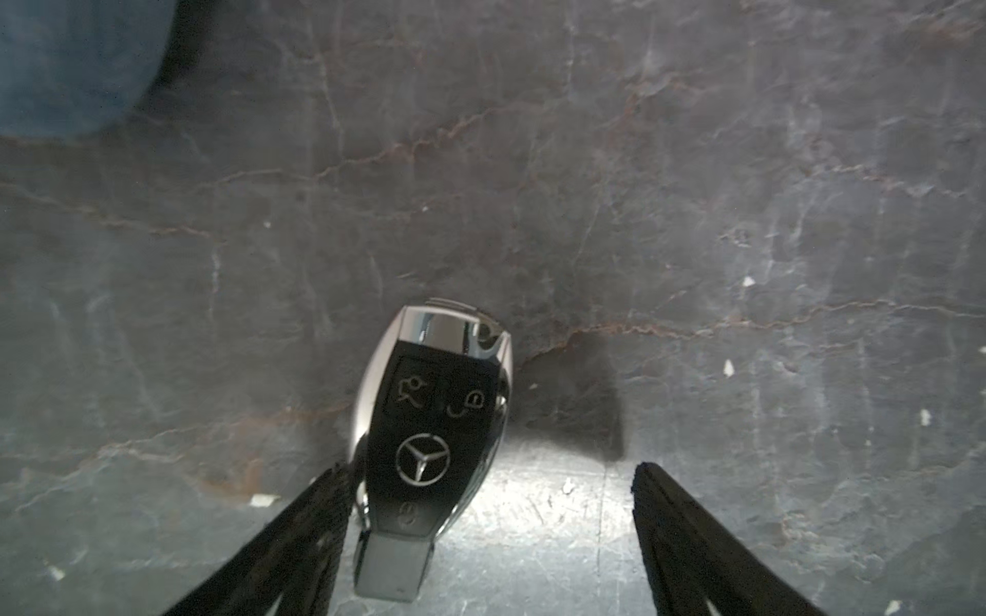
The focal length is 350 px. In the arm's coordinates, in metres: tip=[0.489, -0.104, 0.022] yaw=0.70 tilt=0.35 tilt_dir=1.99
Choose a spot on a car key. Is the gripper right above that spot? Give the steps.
Car key: pixel (433, 399)
Spot straight below the gripper: (491, 486)
Gap right in the picture ≈ -0.014 m
Gap up in the picture ≈ 0.031 m
Picture right, in the arm's axes = (cos(yaw), sin(yaw)) = (cos(0.70), sin(0.70)) = (0.765, 0.644)
Picture up, in the arm's axes = (-sin(yaw), cos(yaw)) = (-0.644, 0.765)
Move = gap right * picture right + gap up * picture up = -0.014 * (0.765, 0.644) + 0.031 * (-0.644, 0.765) = (-0.031, 0.015) m
Goal = tip + move = (0.489, -0.104) + (-0.031, 0.015) = (0.458, -0.089) m
Distance to move = sqrt((-0.031)^2 + 0.015^2) = 0.034 m
Lined up (within 0.02 m)? 0.034 >= 0.02, so no
